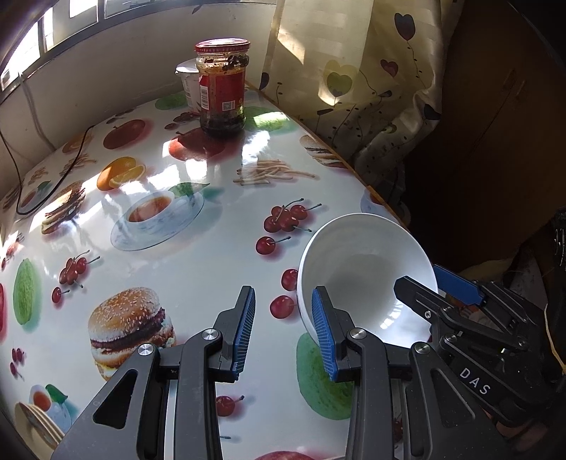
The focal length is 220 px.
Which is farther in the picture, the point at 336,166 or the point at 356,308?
the point at 336,166

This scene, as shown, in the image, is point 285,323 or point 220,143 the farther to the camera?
point 220,143

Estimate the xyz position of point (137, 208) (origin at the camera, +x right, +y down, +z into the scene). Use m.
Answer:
(-0.156, -0.030, 0.197)

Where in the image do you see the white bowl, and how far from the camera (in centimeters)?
(364, 269), 16.2 centimeters

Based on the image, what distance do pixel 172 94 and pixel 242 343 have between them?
47.6 cm

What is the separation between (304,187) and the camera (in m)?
0.239

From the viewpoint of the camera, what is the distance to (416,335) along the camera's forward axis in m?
0.126

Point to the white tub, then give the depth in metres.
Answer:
(188, 85), 0.248 metres

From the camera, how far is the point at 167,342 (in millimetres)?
142

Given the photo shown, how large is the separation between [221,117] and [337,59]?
9.70 inches

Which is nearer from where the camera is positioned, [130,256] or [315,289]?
[315,289]

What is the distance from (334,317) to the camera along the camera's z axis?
8.8cm

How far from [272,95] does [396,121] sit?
0.274 meters

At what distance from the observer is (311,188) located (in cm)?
24.0

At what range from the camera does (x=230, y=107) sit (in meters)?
0.231

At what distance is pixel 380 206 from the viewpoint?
0.243 meters

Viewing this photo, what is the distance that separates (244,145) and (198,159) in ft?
0.209

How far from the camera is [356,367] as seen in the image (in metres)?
0.062

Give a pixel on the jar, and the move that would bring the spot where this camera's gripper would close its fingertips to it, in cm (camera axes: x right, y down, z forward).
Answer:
[223, 88], offset (-6.8, -20.9, 7.6)

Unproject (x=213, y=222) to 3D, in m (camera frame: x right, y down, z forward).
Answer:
(-0.065, -0.014, 0.202)
